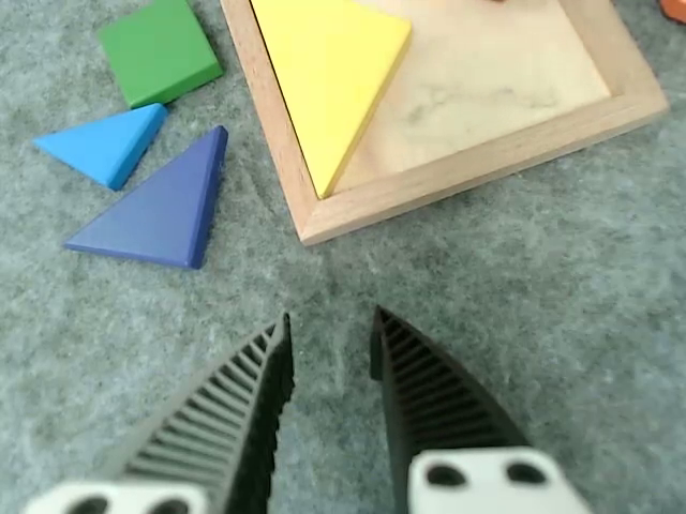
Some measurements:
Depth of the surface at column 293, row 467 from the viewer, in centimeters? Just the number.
13.9
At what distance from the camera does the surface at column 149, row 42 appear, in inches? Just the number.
6.3
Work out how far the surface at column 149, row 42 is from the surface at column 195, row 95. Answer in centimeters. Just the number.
2.2
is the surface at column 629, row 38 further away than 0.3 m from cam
no
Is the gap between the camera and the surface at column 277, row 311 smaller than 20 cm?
yes
